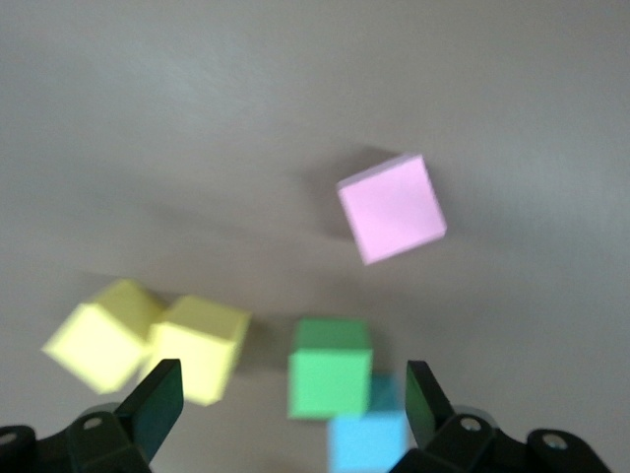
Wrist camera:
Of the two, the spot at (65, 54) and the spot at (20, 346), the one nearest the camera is the spot at (65, 54).
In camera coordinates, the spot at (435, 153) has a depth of 0.324 m.
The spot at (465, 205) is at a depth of 0.334 m.
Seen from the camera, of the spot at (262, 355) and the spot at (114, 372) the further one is the spot at (262, 355).
